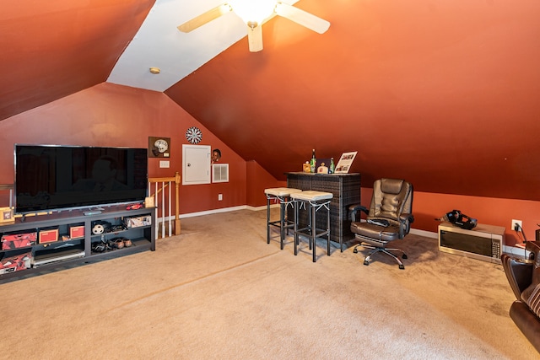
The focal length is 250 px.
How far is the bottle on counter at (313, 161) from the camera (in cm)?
390.2
